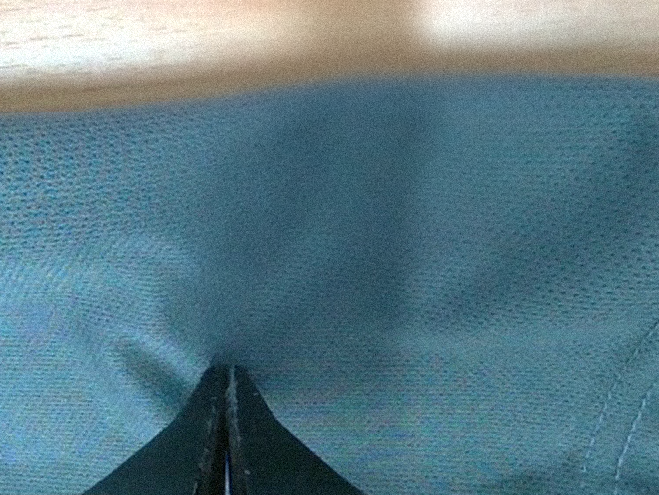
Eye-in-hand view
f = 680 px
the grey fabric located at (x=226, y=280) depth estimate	134 mm.
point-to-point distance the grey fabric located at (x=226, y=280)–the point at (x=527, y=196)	57 mm.
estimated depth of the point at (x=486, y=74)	118 mm.
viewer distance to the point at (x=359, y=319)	138 mm.
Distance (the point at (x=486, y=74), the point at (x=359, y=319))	51 mm.
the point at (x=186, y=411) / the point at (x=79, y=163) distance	49 mm.
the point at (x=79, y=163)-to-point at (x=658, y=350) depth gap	21 mm.
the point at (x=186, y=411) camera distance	112 mm.
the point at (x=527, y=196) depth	125 mm.
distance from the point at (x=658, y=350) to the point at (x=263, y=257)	79 mm.
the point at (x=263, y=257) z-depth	132 mm.
